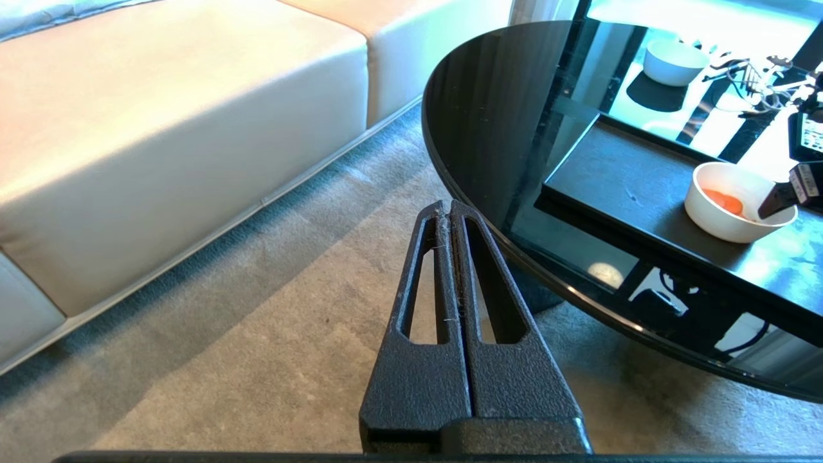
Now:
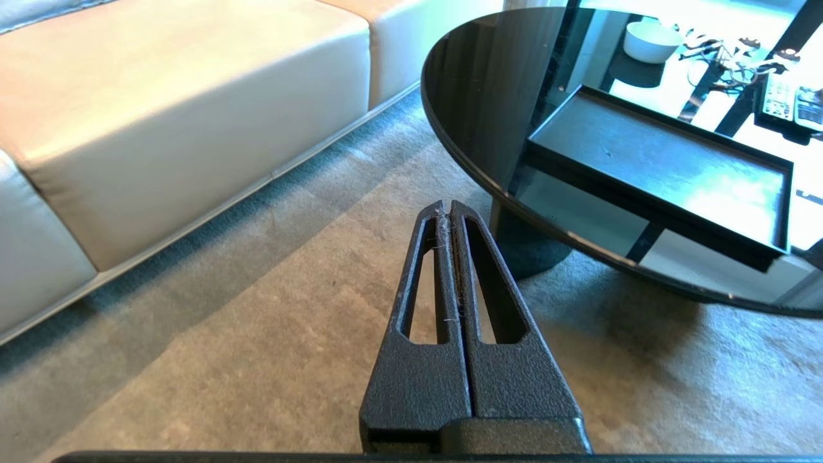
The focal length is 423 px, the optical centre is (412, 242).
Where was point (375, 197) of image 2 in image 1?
[373, 222]
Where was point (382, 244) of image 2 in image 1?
[380, 276]
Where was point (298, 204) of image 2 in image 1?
[290, 231]
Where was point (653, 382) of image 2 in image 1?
[674, 437]
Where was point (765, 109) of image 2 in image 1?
[803, 141]
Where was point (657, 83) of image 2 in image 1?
[678, 108]
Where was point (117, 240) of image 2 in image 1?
[87, 283]
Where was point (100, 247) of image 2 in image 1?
[67, 292]
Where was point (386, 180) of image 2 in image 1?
[384, 203]
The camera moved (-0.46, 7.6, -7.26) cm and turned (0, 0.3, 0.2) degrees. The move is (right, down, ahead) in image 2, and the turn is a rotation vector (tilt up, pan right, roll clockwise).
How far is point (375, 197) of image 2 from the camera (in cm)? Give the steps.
Same point in image 1: (373, 222)
Lens distortion: small
Without the rotation = (373, 222) rotated by (0, -0.3, -0.2) degrees = (371, 222)
Disparity in y = 222 − 197 = 25 px
Pixels from centre = 222 − 242 = -20 px
Depth = (focal length × move down − pixels from centre × move ahead) / disparity = (423 × 7.6 − (-20) × (-7.26)) / 25 = (3214.8 − 145.2) / 25 = 3069.6 / 25 = 122.8 cm
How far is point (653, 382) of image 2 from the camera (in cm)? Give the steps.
Same point in image 1: (674, 437)
Lens distortion: small
Without the rotation = (674, 437) rotated by (0, -0.3, -0.2) degrees = (672, 435)
Disparity in y = 435 − 382 = 53 px
Pixels from centre = 435 − 242 = 193 px
Depth = (focal length × move down − pixels from centre × move ahead) / disparity = (423 × 7.6 − 193 × (-7.26)) / 53 = (3214.8 − (-1401.18)) / 53 = 4615.98 / 53 = 87.1 cm
